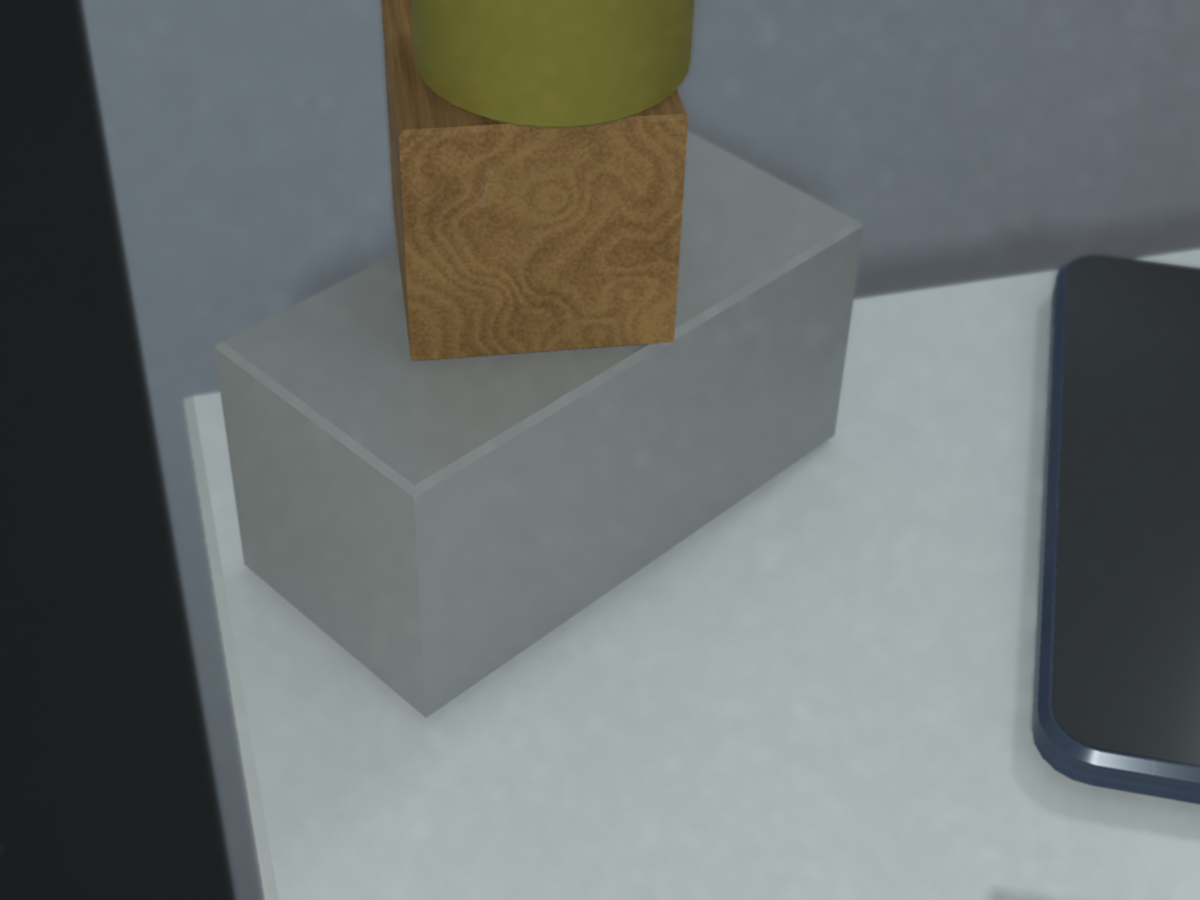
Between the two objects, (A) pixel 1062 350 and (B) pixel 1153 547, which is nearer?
(B) pixel 1153 547

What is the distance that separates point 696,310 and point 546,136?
49 millimetres

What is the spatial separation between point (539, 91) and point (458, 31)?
1.4 cm

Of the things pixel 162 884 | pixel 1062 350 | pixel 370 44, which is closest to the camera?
pixel 1062 350

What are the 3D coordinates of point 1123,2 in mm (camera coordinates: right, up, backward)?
(178, 152, -639)

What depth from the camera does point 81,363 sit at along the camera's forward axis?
1336 millimetres

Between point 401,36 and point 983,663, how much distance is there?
142 mm

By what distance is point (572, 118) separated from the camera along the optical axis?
10.59 inches

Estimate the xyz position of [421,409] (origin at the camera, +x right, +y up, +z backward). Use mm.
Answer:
(-27, 6, -288)

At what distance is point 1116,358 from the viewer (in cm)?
37.2

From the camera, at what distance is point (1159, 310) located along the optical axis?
0.384m

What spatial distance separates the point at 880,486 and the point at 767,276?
0.057 meters

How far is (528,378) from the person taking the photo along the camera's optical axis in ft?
0.967

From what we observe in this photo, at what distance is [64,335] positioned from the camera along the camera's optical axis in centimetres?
136.0

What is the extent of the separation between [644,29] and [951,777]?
0.128m

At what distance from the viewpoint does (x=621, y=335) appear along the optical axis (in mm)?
299

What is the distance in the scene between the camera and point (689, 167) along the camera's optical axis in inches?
13.47

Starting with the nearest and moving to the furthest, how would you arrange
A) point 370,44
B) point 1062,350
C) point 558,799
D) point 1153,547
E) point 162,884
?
point 558,799 < point 1153,547 < point 1062,350 < point 370,44 < point 162,884

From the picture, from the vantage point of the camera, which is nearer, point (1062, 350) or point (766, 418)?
point (766, 418)

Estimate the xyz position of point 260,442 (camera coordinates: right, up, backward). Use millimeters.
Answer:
(-55, 1, -304)

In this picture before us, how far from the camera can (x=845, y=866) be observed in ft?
0.944

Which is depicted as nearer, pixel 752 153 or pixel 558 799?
pixel 558 799

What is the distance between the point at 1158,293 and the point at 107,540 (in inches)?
36.33
